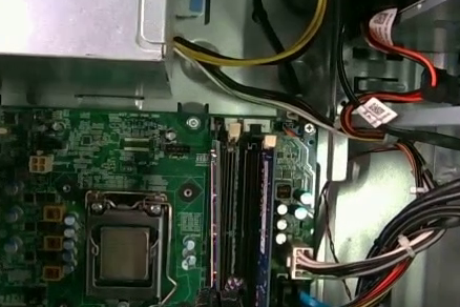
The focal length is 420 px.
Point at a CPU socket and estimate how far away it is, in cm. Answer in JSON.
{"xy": [127, 223], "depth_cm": 25.4}
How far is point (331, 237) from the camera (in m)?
0.27
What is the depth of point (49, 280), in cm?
25.1
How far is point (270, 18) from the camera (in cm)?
26.9
